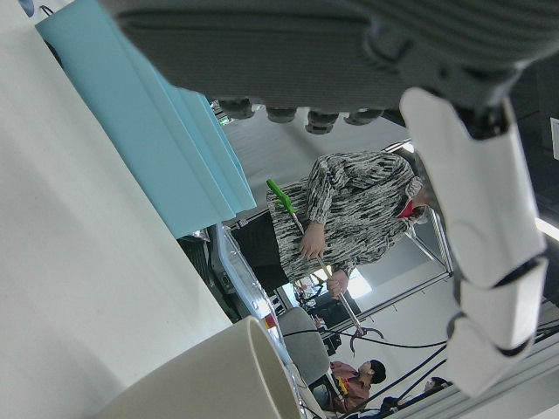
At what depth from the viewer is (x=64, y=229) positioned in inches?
10.57

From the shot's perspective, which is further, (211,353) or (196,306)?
(196,306)

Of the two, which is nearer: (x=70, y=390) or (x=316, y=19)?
(x=316, y=19)

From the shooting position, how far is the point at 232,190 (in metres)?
0.524

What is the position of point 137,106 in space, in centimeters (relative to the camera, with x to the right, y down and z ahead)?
(-15.2, -10.8, 43.0)

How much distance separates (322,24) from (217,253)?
52.8cm

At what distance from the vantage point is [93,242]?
0.296 m

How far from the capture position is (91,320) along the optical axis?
0.247m

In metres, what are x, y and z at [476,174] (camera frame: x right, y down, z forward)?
(0.037, -0.006, 0.077)

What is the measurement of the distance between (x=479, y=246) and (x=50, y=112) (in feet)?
1.161

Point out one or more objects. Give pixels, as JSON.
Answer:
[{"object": "person", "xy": [349, 219]}]

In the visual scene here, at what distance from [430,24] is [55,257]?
24.9 cm

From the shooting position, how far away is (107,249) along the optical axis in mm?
311

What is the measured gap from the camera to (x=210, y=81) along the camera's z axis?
0.299ft

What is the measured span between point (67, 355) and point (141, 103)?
0.954 feet

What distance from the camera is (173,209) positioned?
473 millimetres

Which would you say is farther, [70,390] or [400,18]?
[70,390]

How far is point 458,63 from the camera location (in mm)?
64
